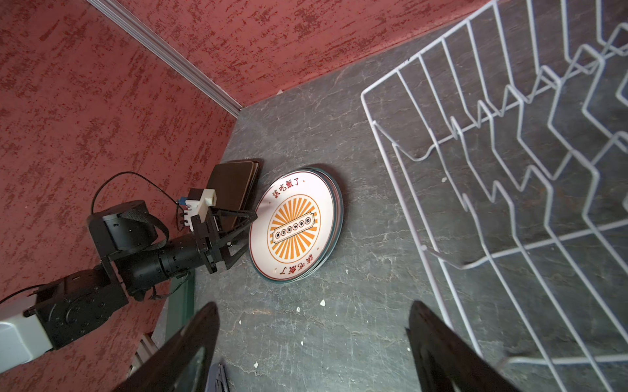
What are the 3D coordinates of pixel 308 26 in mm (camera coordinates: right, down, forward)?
(-3, -339, 486)

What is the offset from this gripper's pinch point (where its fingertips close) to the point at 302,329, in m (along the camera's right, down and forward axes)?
(-0.012, 0.152, 0.248)

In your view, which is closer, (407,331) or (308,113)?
(407,331)

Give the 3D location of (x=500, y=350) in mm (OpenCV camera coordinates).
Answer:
(183, 144, 211)

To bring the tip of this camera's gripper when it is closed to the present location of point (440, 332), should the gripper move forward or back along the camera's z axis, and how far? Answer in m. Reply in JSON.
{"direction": "back", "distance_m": 0.022}

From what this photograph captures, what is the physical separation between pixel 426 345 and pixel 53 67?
813mm

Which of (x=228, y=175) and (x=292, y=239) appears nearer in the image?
(x=292, y=239)

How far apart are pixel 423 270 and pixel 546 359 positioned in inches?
4.48

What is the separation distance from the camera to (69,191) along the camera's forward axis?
1.689ft

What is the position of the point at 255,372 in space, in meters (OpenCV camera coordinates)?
(-0.091, 0.281, 0.363)

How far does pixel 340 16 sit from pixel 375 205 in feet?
1.22

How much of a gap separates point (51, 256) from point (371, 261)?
0.69m

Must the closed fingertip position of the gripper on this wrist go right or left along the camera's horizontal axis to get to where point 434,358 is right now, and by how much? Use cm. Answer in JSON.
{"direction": "right", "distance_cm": 4.3}

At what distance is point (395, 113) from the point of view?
0.39 m

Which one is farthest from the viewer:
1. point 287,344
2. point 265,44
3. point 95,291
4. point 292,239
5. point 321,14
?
point 265,44

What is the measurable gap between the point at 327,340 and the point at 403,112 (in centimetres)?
35.6

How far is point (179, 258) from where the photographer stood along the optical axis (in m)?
0.35

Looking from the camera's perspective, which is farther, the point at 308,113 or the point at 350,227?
the point at 308,113

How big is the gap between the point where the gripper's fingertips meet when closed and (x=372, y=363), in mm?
242

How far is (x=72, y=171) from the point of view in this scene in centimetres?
52.0

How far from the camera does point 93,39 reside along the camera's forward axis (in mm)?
549

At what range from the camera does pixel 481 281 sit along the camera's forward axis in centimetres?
23.8

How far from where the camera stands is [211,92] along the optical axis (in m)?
0.76

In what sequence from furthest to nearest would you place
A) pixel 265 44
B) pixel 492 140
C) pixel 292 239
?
pixel 265 44 > pixel 292 239 > pixel 492 140

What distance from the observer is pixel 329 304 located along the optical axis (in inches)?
13.02

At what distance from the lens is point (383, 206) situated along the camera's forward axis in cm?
33.7

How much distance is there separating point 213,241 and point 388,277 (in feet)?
0.86
